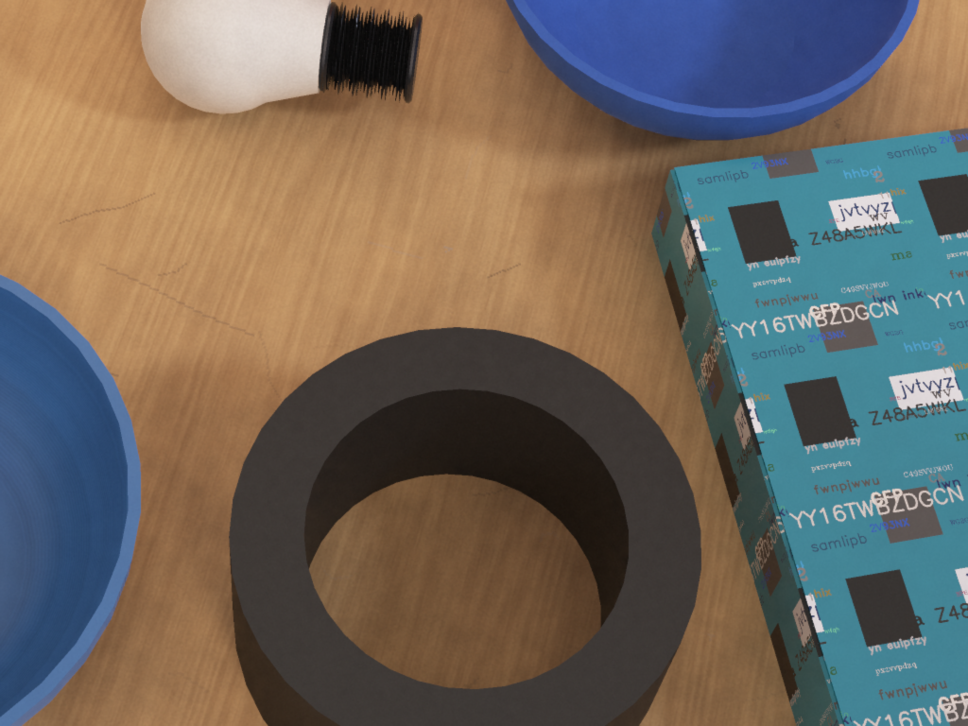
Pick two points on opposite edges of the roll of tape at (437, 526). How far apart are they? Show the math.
Real span ≈ 11.0 cm
Edges: (230, 526), (699, 526)
Span in pixels = 699 - 230 = 469 px
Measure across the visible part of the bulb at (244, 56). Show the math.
Real span ≈ 7.4 cm
Edges: (146, 56), (418, 56)
Span in pixels = 418 - 146 = 272 px
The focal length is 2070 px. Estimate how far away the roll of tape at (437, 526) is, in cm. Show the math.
Depth = focal length × real span / span in pixels = 2070 × 11.0 / 469 = 48.6 cm
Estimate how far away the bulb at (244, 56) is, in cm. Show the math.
Depth = focal length × real span / span in pixels = 2070 × 7.4 / 272 = 56.3 cm
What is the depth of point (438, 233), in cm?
57.8
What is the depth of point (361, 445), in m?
0.506
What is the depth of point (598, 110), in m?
0.603
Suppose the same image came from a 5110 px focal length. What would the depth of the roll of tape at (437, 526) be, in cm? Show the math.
Depth = focal length × real span / span in pixels = 5110 × 11.0 / 469 = 119.9 cm
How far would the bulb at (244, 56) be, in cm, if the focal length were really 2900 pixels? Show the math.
Depth = focal length × real span / span in pixels = 2900 × 7.4 / 272 = 78.9 cm
